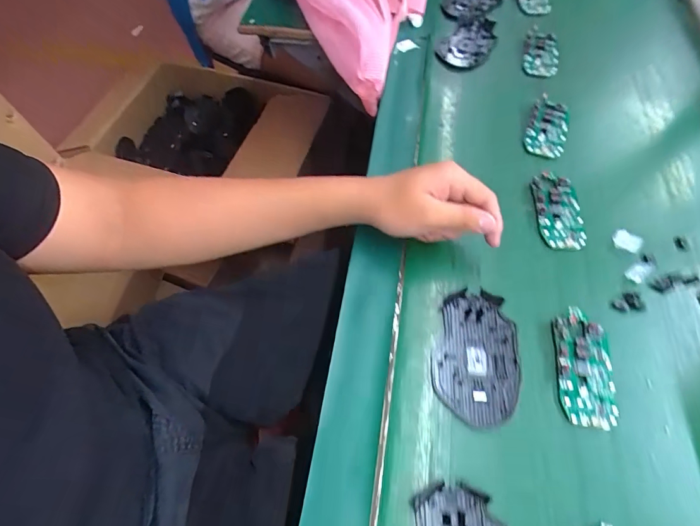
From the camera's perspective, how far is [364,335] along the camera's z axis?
1.136 feet

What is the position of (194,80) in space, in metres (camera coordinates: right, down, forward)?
(-0.441, -0.518, 1.041)

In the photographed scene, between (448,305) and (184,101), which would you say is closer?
(448,305)

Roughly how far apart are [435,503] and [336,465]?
9.3 cm

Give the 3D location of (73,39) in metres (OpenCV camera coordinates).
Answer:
(-0.778, -0.628, 1.030)

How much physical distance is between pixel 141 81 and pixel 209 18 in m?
0.30

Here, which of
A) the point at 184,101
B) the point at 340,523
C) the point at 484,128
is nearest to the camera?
the point at 340,523

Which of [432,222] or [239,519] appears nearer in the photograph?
[432,222]

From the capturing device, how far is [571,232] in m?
0.38

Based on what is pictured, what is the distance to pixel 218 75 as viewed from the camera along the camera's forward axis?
1.02 m

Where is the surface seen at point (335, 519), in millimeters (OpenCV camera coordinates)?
(-13, 219, 313)

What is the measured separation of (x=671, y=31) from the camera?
1.08 m

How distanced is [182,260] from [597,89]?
1528 millimetres

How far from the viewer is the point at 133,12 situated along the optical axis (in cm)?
101.7

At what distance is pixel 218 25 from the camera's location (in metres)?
0.90

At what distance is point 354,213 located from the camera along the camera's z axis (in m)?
0.35

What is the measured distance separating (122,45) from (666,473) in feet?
4.68

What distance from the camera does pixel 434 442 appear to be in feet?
0.97

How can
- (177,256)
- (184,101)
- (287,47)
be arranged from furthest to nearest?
(184,101), (287,47), (177,256)

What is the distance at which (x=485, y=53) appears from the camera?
534 mm

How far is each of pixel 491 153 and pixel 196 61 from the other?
89.2cm

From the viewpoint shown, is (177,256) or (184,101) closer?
(177,256)

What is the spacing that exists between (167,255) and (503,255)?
37.4cm
